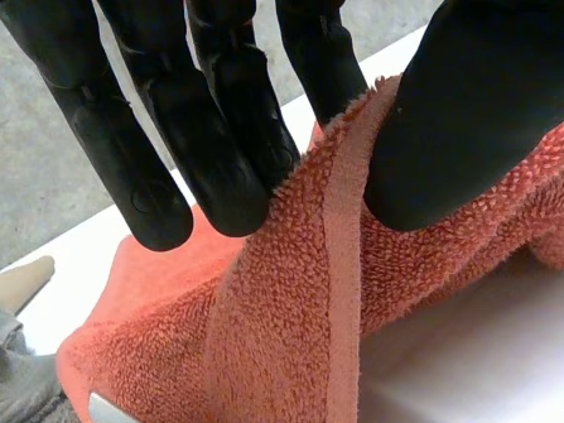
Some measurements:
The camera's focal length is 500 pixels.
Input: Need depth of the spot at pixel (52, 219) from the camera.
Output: I'd say 24.5 inches.
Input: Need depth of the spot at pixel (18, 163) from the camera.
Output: I'd say 23.5 inches.
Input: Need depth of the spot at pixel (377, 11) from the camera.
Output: I'd say 33.3 inches.
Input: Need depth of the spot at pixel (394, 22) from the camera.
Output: I'd say 34.1 inches.
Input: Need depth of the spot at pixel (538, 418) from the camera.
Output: I'd say 5.7 inches.
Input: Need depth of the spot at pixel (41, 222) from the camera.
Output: I'd say 24.3 inches.
